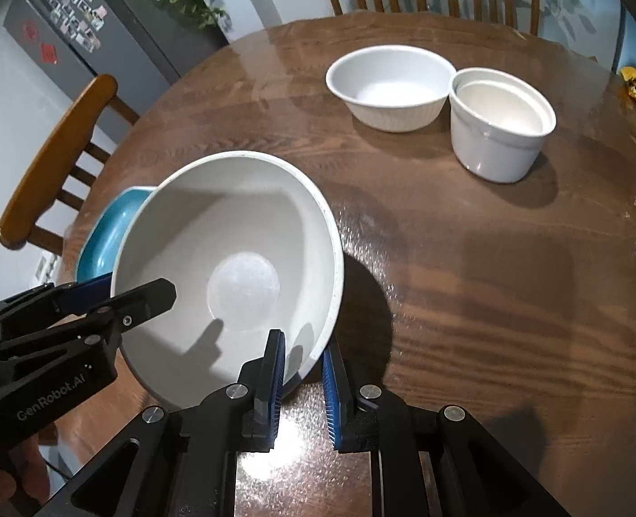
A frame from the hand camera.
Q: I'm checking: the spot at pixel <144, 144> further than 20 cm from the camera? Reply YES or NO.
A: YES
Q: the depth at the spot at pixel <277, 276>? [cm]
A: 17 cm
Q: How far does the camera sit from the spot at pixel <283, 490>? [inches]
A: 5 in
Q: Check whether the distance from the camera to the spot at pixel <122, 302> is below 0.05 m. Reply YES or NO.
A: NO
